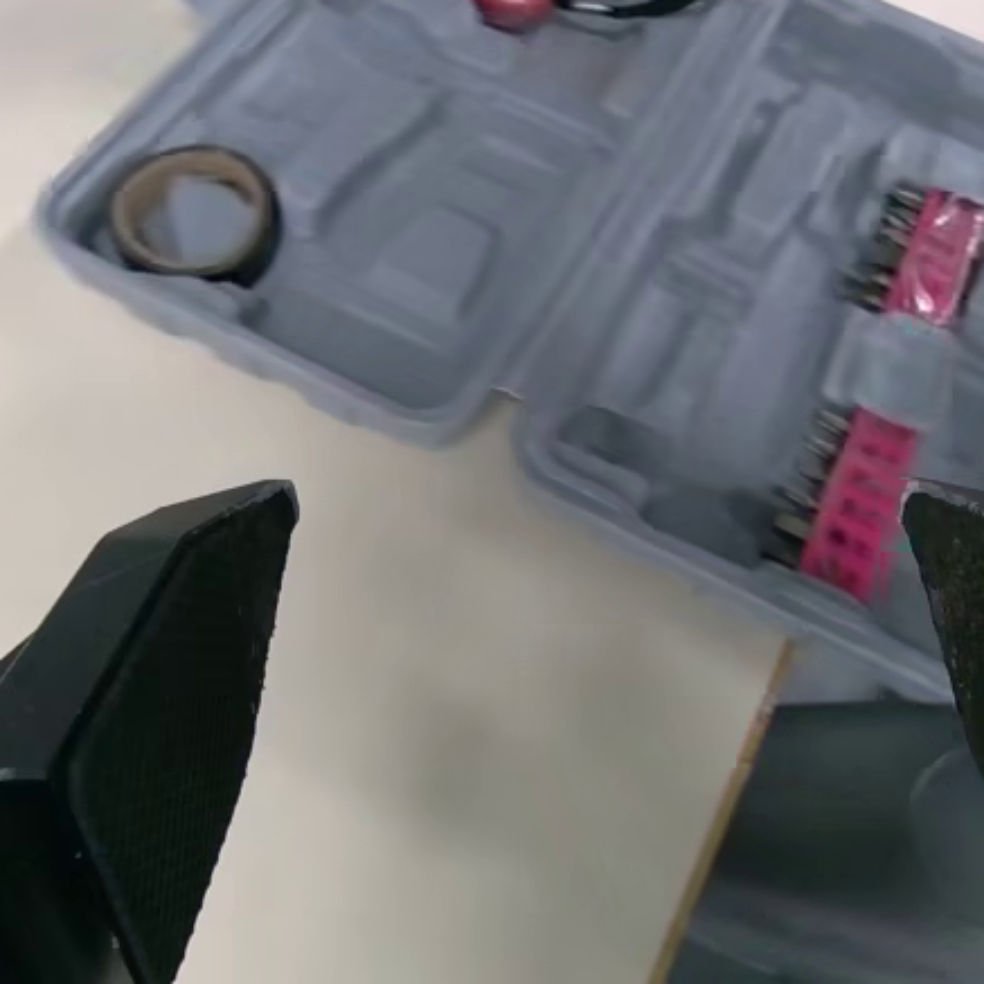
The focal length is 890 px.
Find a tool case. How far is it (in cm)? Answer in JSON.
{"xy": [597, 219], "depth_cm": 23.1}
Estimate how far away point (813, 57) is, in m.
0.274
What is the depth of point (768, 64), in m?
0.267
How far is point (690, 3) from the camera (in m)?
0.269
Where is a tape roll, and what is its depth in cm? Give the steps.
Pixel: (142, 194)
Edge pixels: (111, 200), (281, 222)
Span in the image = √((281 - 111)² + (222 - 200)²) = 171 px
Physical span ≈ 4.3 cm
Depth = focal length · physical span / span in the image = 890 · 4.3 / 171 = 22.4 cm
